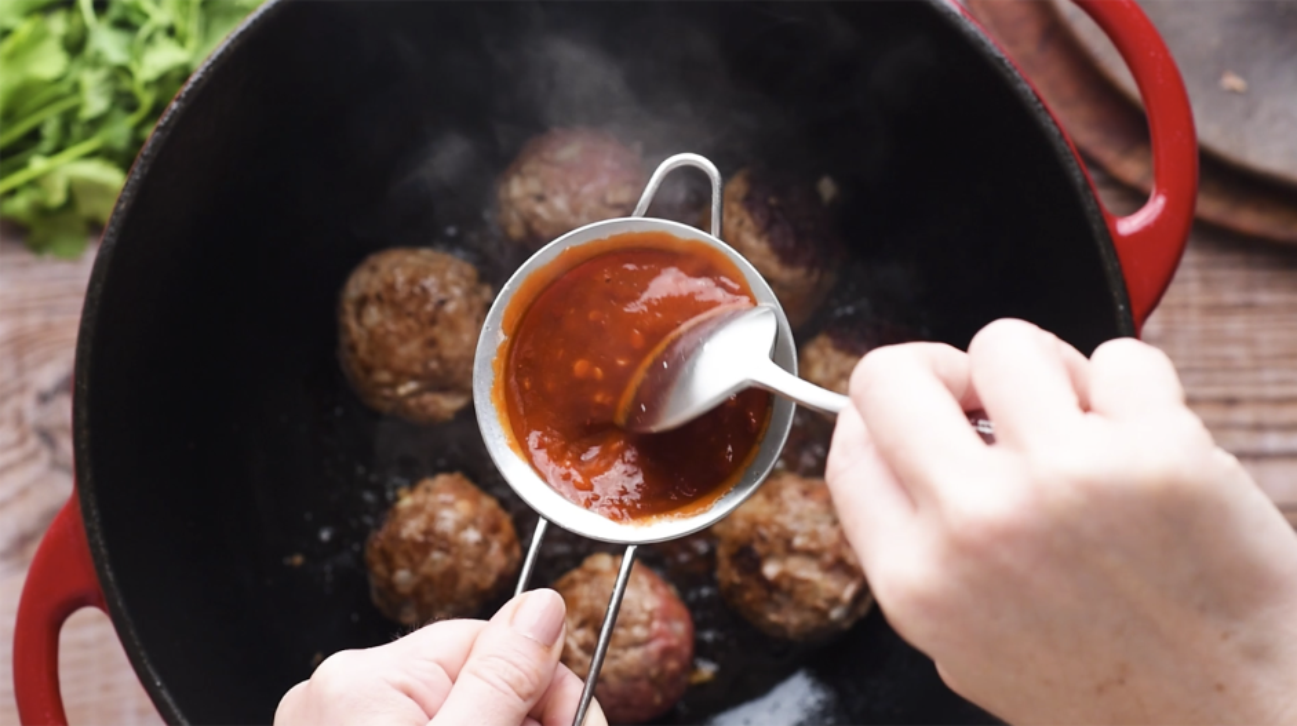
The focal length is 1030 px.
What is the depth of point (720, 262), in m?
0.261
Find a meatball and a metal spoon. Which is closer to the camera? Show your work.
Meatball: at (412, 332), depth ≈ 33.1 cm
Metal spoon: at (724, 374), depth ≈ 22.6 cm
Compare the depths: 22.6 < 33.1
Answer: metal spoon
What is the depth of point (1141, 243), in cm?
26.7
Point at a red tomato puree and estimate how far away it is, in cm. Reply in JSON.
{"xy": [601, 363], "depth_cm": 25.2}
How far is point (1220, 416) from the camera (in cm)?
34.5
